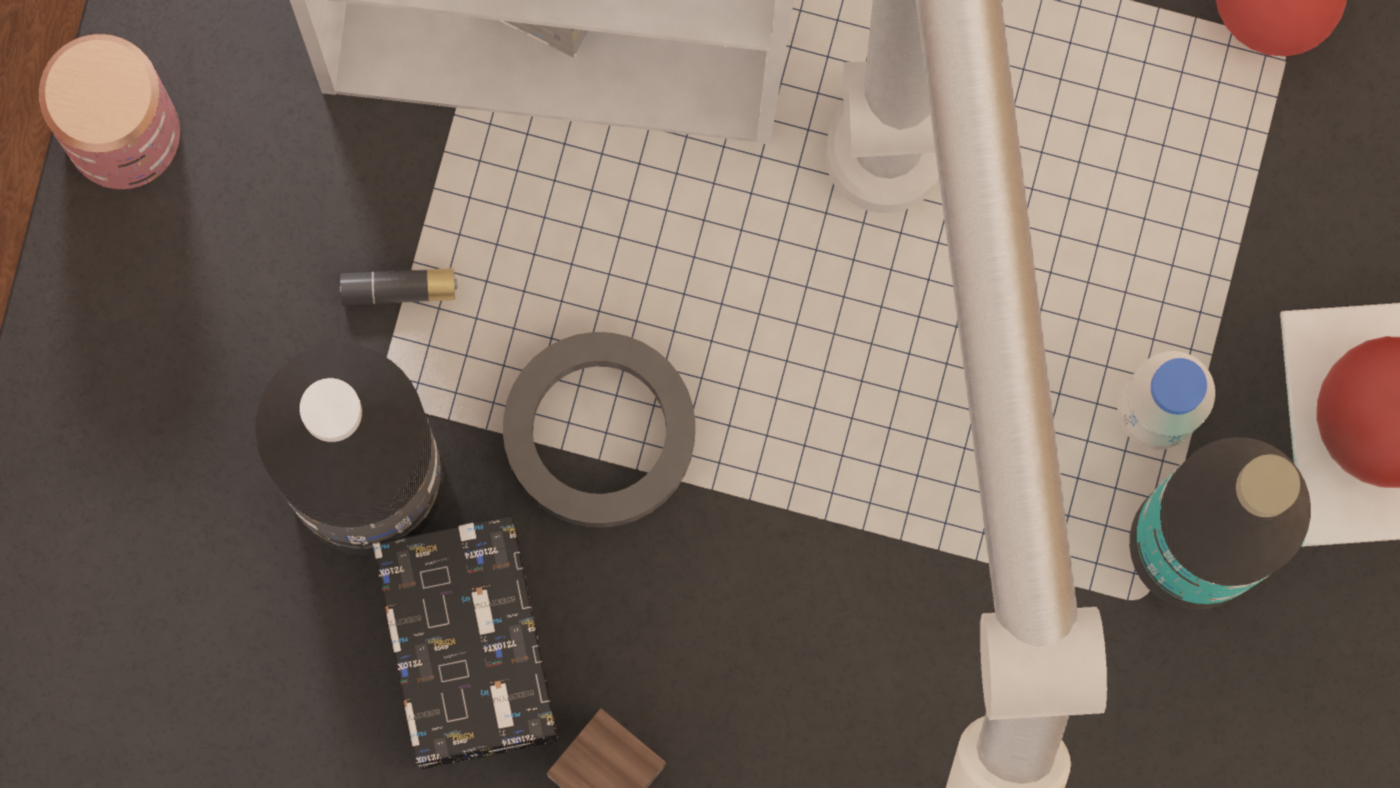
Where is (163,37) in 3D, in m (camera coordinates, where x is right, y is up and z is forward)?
(-0.309, 0.206, 2.577)

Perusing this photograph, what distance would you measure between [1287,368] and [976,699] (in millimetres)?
257

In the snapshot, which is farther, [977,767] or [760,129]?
[760,129]

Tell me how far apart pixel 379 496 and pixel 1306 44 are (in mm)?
615

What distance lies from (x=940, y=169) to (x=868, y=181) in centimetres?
40.1

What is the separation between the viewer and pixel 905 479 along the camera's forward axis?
2.55 m

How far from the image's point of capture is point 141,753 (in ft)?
8.28

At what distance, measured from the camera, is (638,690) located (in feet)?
8.31

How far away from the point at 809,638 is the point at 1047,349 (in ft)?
0.71

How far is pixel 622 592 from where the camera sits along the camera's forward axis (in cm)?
253.9

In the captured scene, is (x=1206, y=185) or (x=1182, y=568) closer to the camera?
(x=1182, y=568)

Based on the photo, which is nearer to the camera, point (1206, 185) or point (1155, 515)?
point (1155, 515)

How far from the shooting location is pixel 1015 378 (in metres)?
2.15

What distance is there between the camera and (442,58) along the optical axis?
2569mm

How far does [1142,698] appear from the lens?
253.5 cm

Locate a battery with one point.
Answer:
(398, 286)

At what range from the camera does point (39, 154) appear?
10.302ft

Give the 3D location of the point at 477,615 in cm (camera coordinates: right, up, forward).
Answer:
(-12.3, -12.2, 246.5)
